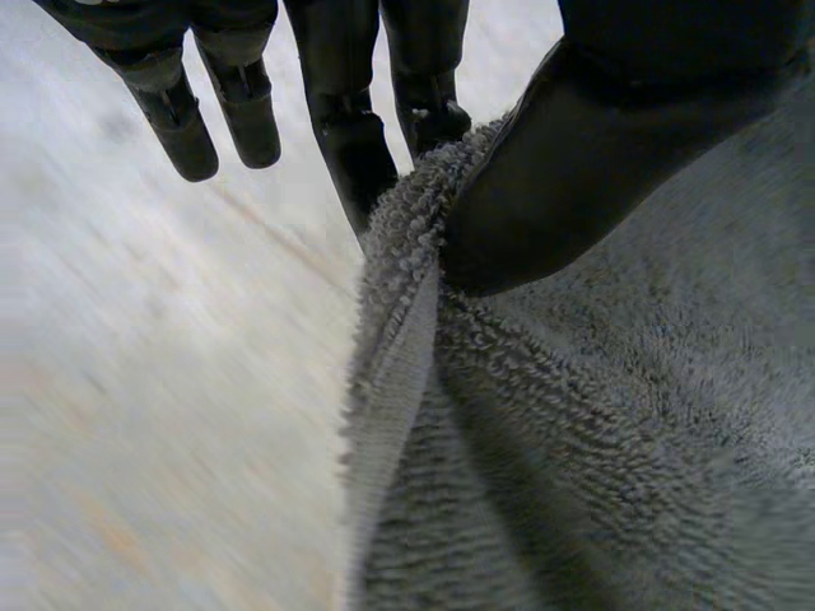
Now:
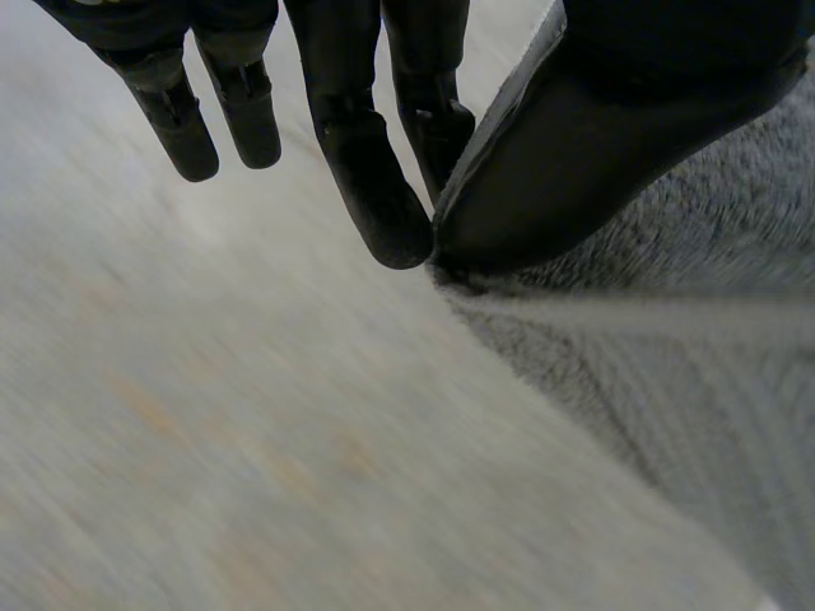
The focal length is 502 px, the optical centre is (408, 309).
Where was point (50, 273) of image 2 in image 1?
[31, 383]
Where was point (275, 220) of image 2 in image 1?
[265, 332]
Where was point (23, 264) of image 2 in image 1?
[5, 373]
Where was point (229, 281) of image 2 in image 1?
[214, 396]
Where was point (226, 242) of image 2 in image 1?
[213, 354]
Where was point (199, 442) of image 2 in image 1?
[168, 576]
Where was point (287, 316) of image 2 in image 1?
[270, 435]
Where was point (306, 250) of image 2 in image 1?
[294, 363]
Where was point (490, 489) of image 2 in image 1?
out of view
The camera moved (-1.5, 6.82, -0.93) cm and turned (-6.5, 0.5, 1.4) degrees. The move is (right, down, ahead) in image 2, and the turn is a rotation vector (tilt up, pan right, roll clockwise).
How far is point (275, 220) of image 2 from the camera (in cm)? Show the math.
Match in image 1: (265, 332)
Lens distortion: small
Without the rotation = (265, 332) rotated by (6.5, -0.5, -1.4) degrees = (260, 279)
Shift in y = 279 - 220 = 59 px
Pixels from centre = 279 - 309 = -30 px
Depth = (focal length * move down - pixels from centre * move ahead) / shift = (502 * 6.82 - (-30) * (-0.93)) / 59 = (3423.64 - 27.9) / 59 = 3395.74 / 59 = 57.6 cm
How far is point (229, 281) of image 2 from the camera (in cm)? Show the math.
Match in image 1: (214, 396)
Lens distortion: small
Without the rotation = (214, 396) rotated by (6.5, -0.5, -1.4) degrees = (213, 343)
Shift in y = 343 - 281 = 62 px
Pixels from centre = 343 - 309 = 34 px
Depth = (focal length * move down - pixels from centre * move ahead) / shift = (502 * 6.82 - 34 * (-0.93)) / 62 = (3423.64 - (-31.62)) / 62 = 3455.26 / 62 = 55.7 cm
